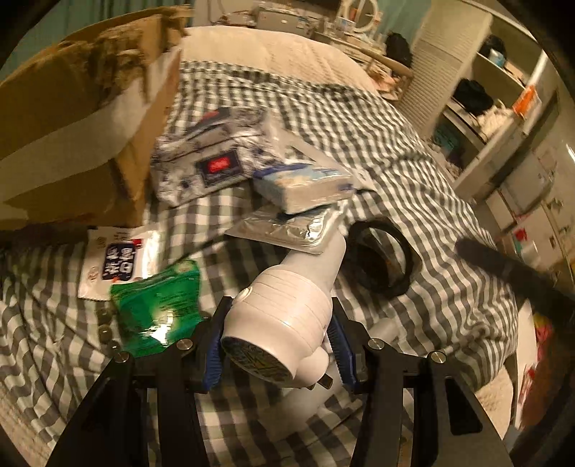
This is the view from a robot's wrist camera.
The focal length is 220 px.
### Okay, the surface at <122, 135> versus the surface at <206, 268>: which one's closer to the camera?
the surface at <122, 135>

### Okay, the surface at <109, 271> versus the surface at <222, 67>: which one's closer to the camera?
the surface at <109, 271>

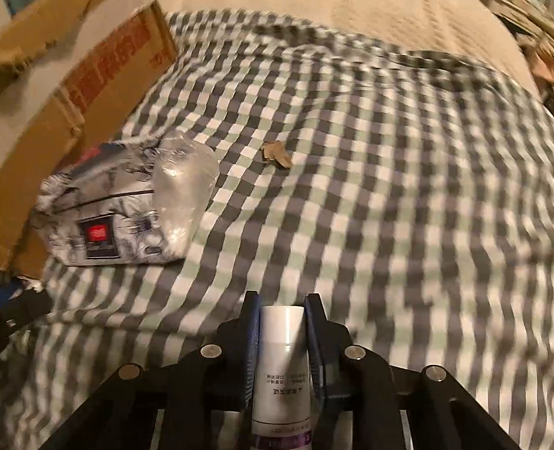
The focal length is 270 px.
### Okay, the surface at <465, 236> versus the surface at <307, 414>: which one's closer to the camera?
the surface at <307, 414>

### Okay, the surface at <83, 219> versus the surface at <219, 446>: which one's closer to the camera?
the surface at <219, 446>

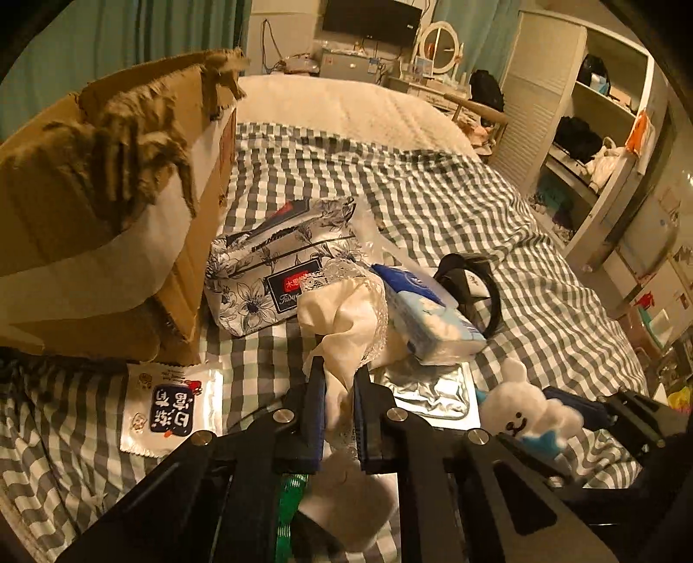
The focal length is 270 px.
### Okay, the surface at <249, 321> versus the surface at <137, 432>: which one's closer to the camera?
the surface at <137, 432>

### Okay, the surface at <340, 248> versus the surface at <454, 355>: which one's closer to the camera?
the surface at <454, 355>

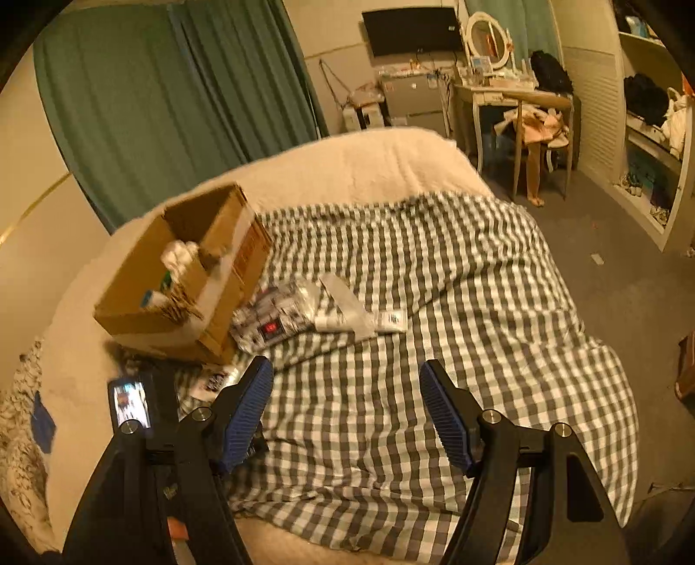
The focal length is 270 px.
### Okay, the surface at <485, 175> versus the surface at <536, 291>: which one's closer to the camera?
the surface at <536, 291>

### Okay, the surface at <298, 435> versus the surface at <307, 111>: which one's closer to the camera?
the surface at <298, 435>

